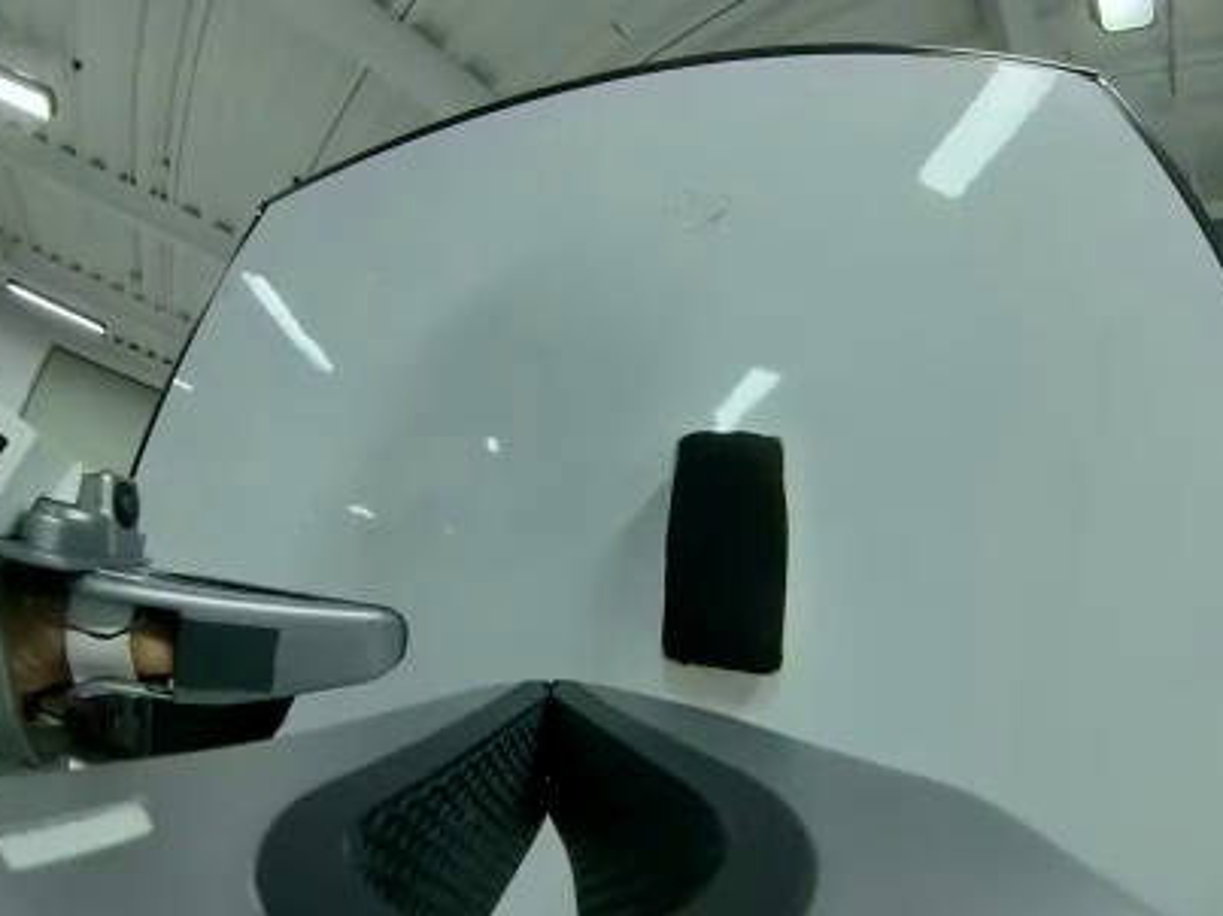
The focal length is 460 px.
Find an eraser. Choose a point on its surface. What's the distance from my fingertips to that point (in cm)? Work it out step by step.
Where the fingertips would meet: at (535, 693), depth ≈ 10.7 cm
Eraser: at (726, 553), depth ≈ 20.5 cm
Forward = object depth - fingertip depth = 20.5 - 10.7 = 9.8 cm
Right of the fingertips ≈ 8.3 cm
Down from the fingertips ≈ -1.8 cm
Total distance = √(forward² + right² + down²) = √(9.8² + 8.3² + (-1.8)²) = 13.0 cm
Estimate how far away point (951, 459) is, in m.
0.19
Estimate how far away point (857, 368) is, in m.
0.22
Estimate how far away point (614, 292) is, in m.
0.30
